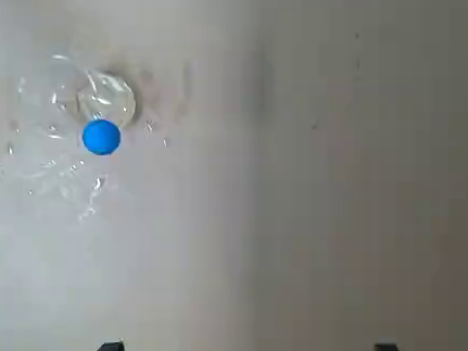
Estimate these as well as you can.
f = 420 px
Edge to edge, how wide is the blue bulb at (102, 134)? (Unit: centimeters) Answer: 3.2 cm
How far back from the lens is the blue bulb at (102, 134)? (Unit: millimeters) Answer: 388 mm
